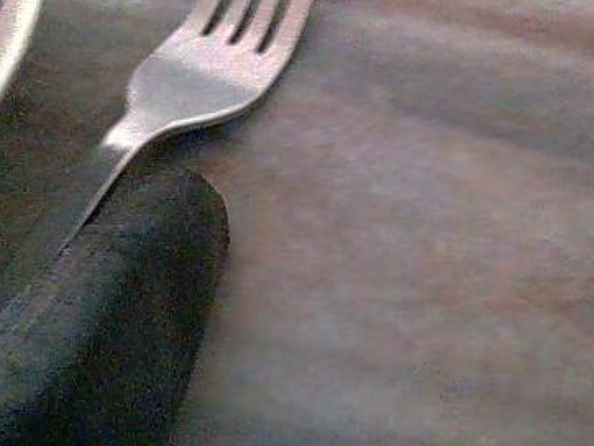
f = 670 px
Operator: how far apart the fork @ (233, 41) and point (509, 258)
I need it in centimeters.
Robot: 6.2 centimeters
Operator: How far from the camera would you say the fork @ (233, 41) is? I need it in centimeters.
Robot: 12.0 centimeters
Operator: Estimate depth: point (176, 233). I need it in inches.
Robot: 3.2 inches
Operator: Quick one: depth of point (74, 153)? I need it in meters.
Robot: 0.113 meters
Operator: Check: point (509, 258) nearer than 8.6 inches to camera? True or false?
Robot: True
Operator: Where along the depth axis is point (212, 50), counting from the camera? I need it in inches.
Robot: 4.6 inches
